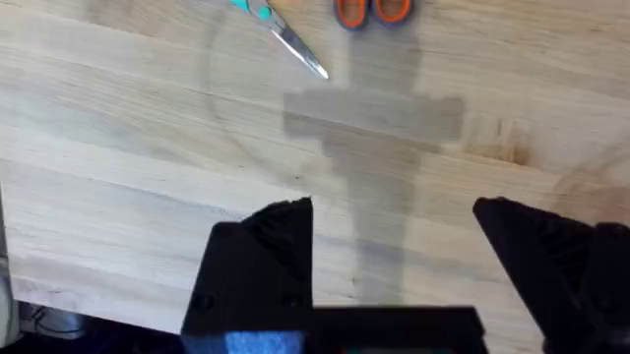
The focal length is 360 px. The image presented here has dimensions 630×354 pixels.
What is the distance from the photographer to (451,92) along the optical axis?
38.2 cm

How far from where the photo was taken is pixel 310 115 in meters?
0.402

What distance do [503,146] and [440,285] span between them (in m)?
0.195

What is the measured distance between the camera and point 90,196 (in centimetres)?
46.0

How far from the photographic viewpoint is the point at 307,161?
0.422 meters

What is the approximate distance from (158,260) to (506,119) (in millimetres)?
465

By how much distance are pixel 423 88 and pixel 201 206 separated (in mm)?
299

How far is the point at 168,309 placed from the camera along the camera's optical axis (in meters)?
0.517

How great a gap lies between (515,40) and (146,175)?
43.9cm

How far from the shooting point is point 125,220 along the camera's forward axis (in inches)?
18.48

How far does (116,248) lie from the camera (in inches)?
19.12

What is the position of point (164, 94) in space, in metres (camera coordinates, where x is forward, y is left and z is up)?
(0.406, 0.167, 0.097)

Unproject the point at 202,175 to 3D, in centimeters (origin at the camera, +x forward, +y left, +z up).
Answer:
(43.8, 13.4, 0.6)

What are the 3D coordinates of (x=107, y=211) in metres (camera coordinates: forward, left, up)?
(0.466, 0.266, -0.041)

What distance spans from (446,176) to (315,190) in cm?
15.4

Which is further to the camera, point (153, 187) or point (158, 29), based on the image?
point (153, 187)

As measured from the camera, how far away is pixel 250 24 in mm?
372

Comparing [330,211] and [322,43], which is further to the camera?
[330,211]

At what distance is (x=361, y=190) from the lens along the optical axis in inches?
16.91

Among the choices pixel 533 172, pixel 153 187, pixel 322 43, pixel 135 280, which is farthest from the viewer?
pixel 135 280

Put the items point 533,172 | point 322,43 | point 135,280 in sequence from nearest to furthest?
1. point 322,43
2. point 533,172
3. point 135,280

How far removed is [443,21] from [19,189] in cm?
54.9

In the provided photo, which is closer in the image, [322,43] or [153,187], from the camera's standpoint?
[322,43]
